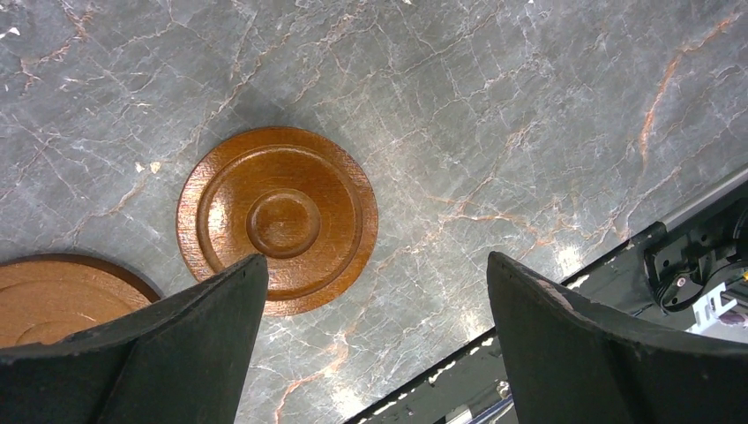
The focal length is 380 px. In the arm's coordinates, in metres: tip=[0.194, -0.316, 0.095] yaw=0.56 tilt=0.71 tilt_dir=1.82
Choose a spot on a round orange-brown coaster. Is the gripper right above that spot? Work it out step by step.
Round orange-brown coaster: at (278, 219)
Going straight down, the gripper lands at: (342, 217)
Offset right in the picture ≈ -0.036 m
Offset up in the picture ≈ 0.001 m
Picture right, in the arm's axes = (cos(yaw), sin(yaw)) = (cos(0.56), sin(0.56)) = (0.847, 0.531)
Picture up, in the arm's axes = (-sin(yaw), cos(yaw)) = (-0.531, 0.847)
Move = offset right × picture right + offset up × picture up = -0.036 × (0.847, 0.531) + 0.001 × (-0.531, 0.847) = (-0.031, -0.018) m
New position = tip + move = (0.194, -0.316) + (-0.031, -0.018) = (0.163, -0.334) m
Distance to move = √((-0.031)² + (-0.018)²) = 0.036 m
Lined up (within 0.02 m)? 0.036 ≥ 0.02, so no
